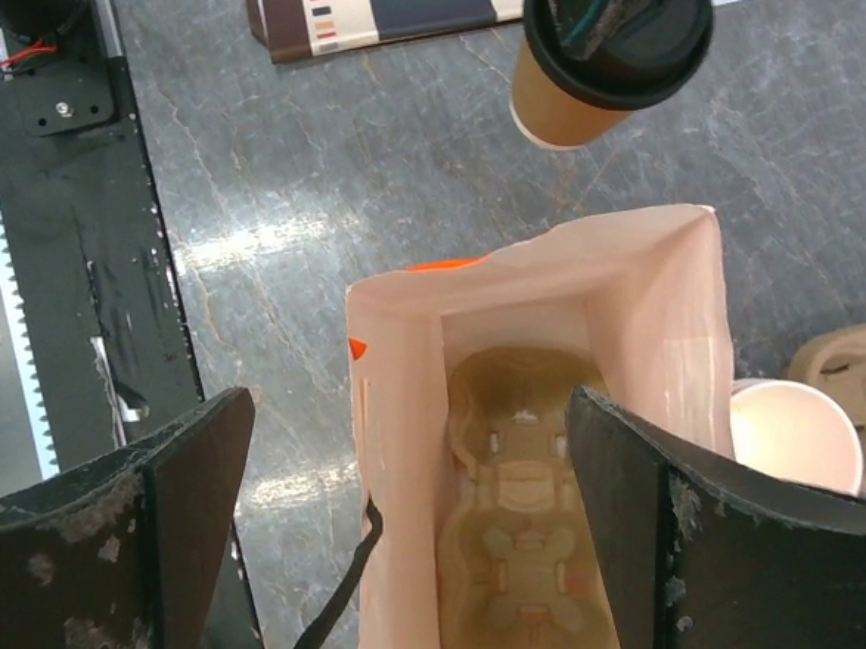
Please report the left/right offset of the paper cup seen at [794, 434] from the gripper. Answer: Right by 23.6 cm
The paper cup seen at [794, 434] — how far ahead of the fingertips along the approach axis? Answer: 9.5 cm
